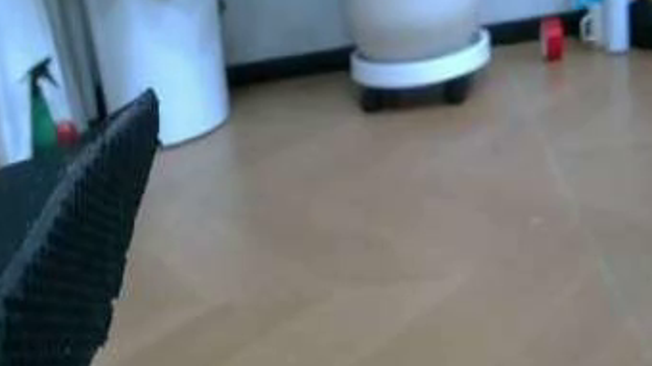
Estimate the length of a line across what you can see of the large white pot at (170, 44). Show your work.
Actual size ≈ 34.9 cm
Edges: (96, 56), (221, 37)
Size in the image = √((221 - 96)² + (56 - 37)²) = 126 px
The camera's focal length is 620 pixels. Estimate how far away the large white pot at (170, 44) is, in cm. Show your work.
Depth = focal length · actual size / size in the image = 620 · 34.9 / 126 = 171.7 cm
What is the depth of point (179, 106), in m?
1.76
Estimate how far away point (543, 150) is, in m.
1.32
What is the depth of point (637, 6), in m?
1.81
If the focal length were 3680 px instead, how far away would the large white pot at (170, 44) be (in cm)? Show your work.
Depth = focal length · actual size / size in the image = 3680 · 34.9 / 126 = 1019.3 cm
